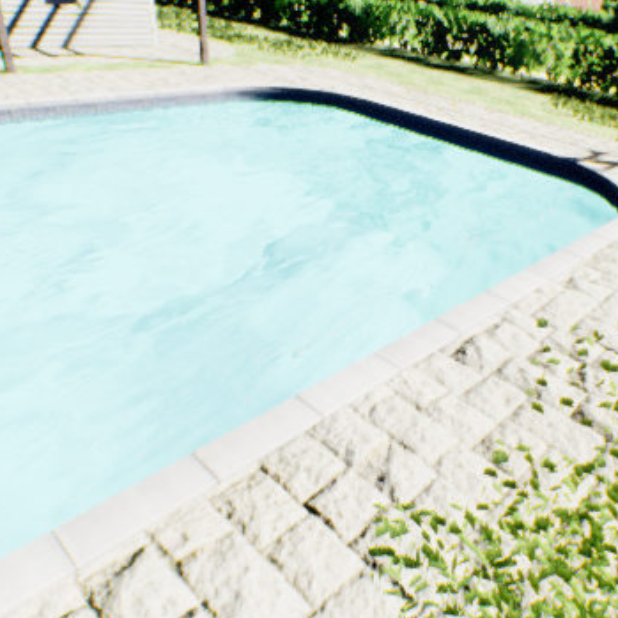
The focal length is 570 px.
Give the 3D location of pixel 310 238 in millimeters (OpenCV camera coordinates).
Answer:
(115, -1704, 13720)

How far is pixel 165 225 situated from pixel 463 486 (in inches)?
450

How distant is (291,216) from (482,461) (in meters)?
11.8

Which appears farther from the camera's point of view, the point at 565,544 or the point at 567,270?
the point at 567,270

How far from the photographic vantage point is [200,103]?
44.8 ft

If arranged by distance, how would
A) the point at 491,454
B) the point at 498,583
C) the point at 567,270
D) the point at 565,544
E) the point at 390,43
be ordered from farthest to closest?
1. the point at 390,43
2. the point at 567,270
3. the point at 491,454
4. the point at 565,544
5. the point at 498,583

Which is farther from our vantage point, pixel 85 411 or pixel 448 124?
pixel 448 124

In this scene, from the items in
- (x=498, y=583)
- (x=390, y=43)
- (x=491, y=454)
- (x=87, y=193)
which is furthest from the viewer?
(x=390, y=43)

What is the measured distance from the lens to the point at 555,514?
3310 mm

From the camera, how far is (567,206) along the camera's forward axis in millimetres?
10349

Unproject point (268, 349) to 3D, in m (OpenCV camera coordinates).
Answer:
(-0.60, 0.66, 9.48)

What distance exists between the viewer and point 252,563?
316 centimetres

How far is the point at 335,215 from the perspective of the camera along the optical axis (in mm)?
15246

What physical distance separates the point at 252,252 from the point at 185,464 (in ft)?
30.6

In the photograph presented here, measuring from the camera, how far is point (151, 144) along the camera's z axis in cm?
1332

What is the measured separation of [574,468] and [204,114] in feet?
40.6

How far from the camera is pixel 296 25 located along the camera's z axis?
25599 millimetres

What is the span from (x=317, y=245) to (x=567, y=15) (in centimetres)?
2848

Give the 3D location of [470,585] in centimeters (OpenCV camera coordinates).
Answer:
(88, 149, 299)

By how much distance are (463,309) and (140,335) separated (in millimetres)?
5987

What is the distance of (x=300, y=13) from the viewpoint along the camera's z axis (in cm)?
2514

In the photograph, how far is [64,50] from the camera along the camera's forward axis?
16767mm
